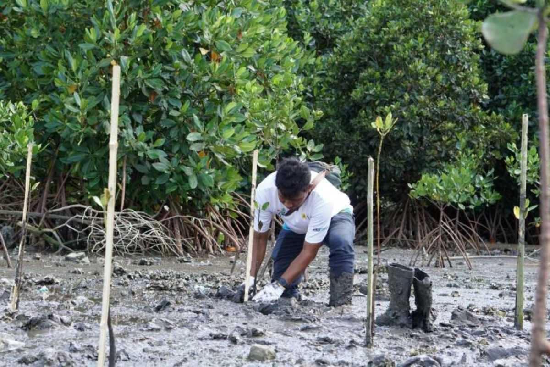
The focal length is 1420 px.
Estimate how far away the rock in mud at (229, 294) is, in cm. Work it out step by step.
Edge pixels: (215, 293), (243, 295)
Actual size ≈ 20.8 cm
Size in pixels = √((243 − 215)² + (295 − 293)²) = 28 px
Depth = focal length × actual size / size in pixels = 1420 × 20.8 / 28 = 1054.9 cm
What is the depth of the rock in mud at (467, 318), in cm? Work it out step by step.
Edge pixels: (450, 316), (480, 321)
Actual size ≈ 19.7 cm
Size in pixels = √((480 − 450)² + (321 − 316)²) = 30 px
Depth = focal length × actual size / size in pixels = 1420 × 19.7 / 30 = 932.5 cm
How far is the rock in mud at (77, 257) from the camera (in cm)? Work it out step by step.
Edge pixels: (64, 256), (89, 260)
Actual size ≈ 25.4 cm
Size in pixels = √((89 − 64)² + (260 − 256)²) = 25 px
Depth = focal length × actual size / size in pixels = 1420 × 25.4 / 25 = 1442.7 cm
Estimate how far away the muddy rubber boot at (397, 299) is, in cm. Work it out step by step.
Edge pixels: (396, 263), (392, 326)
Actual size ≈ 38.9 cm
Size in pixels = √((396 − 392)² + (326 − 263)²) = 63 px
Depth = focal length × actual size / size in pixels = 1420 × 38.9 / 63 = 876.8 cm
